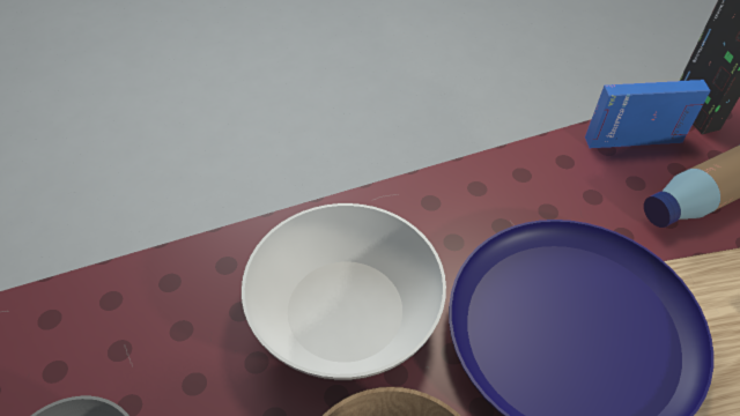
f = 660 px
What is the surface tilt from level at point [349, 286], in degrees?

0

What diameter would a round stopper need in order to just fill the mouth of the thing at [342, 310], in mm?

152

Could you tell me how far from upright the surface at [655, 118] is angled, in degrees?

0

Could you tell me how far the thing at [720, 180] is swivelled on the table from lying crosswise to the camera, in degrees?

29

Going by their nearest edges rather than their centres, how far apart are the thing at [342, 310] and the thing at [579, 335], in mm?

13

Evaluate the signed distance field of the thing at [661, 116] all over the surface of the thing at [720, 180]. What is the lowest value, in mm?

42

